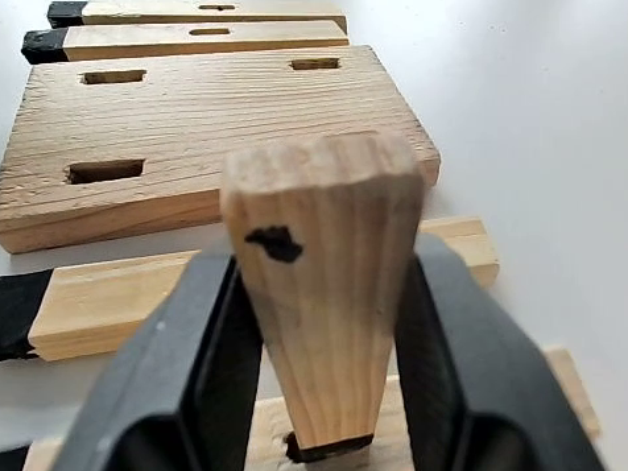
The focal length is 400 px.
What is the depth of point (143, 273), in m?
0.171
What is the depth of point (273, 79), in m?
0.271
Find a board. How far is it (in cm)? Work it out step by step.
Position in the image: (114, 157)
Edge pixels: (2, 162), (406, 103)
Size in pixels = sqrt((406 - 2)^2 + (162 - 103)^2) = 408 px
Real size ≈ 22.6 cm
Distance = focal length * real size / size in pixels = 400 * 22.6 / 408 = 22.2 cm
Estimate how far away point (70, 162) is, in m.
0.204
